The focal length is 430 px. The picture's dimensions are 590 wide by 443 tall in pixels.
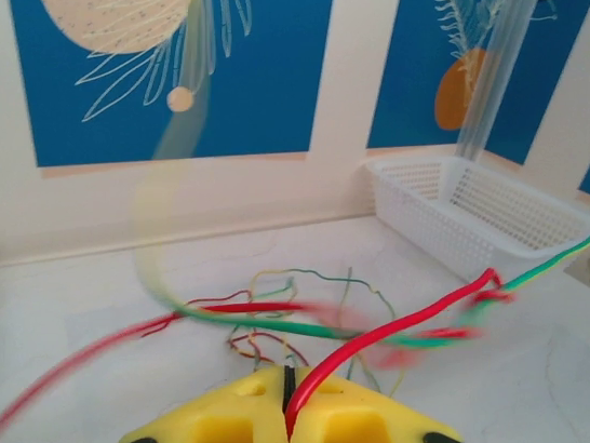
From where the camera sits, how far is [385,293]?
2.022ft

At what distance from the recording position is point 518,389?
0.484 m

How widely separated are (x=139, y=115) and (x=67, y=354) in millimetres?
319

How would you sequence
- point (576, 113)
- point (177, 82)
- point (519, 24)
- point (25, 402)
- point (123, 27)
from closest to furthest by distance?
point (25, 402) → point (123, 27) → point (177, 82) → point (576, 113) → point (519, 24)

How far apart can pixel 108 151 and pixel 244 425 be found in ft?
1.893

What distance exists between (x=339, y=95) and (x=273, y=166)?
162mm

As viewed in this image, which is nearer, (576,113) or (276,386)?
(276,386)

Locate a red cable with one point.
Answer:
(384, 331)

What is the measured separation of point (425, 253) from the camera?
2.413ft

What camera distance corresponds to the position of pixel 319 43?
65.6cm

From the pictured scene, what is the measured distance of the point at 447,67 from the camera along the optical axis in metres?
0.808

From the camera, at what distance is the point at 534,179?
0.824 meters

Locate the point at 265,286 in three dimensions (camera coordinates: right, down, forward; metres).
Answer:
(-0.042, 0.091, 0.590)

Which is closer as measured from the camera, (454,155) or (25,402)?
(25,402)

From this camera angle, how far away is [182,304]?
536mm

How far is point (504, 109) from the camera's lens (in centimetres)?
86.3

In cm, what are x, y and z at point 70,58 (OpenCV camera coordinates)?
(-27.0, -19.6, 50.5)

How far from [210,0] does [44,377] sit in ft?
1.590
